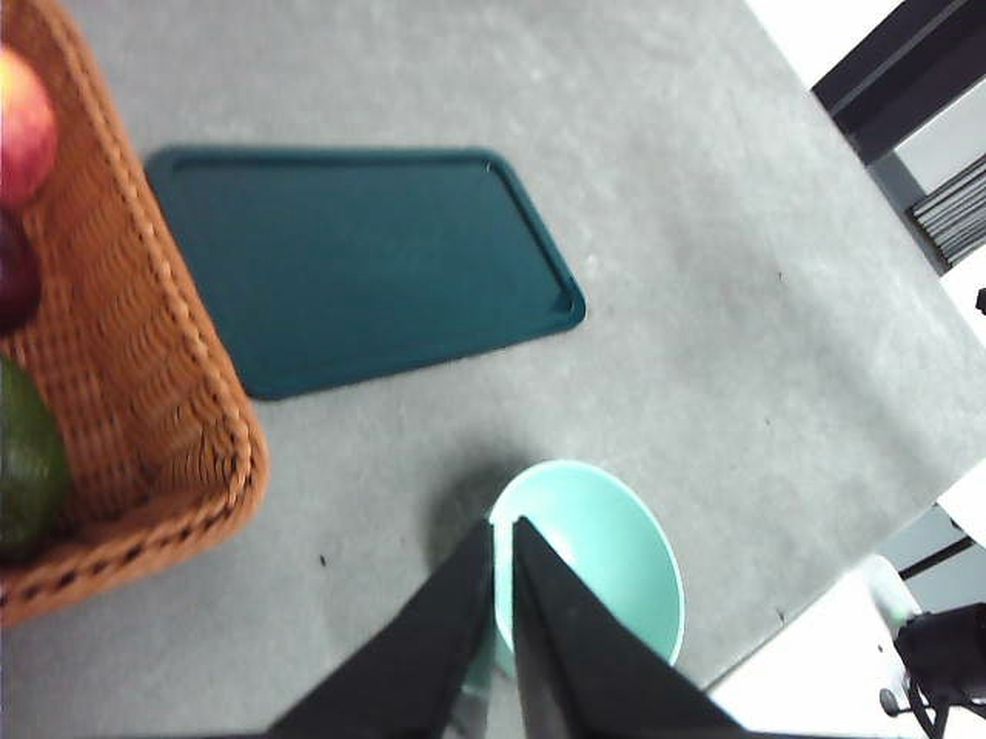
Prompt: need to line up on the red apple at (28, 131), how much each way
(a) right 199mm / up 62mm (b) left 199mm / up 62mm (c) left 199mm / down 62mm (d) right 199mm / down 62mm
Response: b

Prompt: For the wicker basket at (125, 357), what's the left/right correction for the gripper?
(a) right 167mm (b) left 167mm
Response: b

Prompt: what is distance of the red apple at (28, 131) to the camera
(a) 291mm (b) 603mm
Response: a

Prompt: Camera-to-wicker basket range?
(a) 308mm (b) 77mm (c) 39mm (d) 154mm
Response: a

